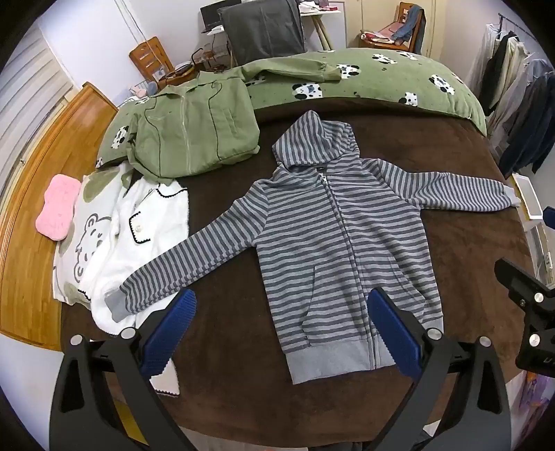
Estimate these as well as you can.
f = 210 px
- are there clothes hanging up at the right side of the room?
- Yes, several garments are hanging there.
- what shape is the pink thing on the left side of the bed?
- It's a rounded rectangle, like a small cushion.
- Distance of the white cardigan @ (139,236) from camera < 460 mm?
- No.
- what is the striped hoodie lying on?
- The striped hoodie is lying on the dark brown bed cover.
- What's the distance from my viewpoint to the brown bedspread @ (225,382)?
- 396 mm.
